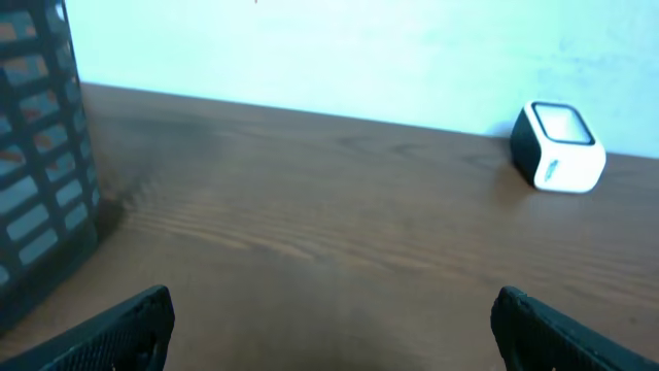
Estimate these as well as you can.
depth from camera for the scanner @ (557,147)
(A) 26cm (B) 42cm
B
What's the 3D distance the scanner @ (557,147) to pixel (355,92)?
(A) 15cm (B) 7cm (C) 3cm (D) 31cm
D
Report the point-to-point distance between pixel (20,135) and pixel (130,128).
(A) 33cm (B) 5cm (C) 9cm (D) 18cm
A
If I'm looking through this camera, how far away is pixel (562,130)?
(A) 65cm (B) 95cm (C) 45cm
C
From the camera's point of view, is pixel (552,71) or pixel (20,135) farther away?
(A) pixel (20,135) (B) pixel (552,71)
B
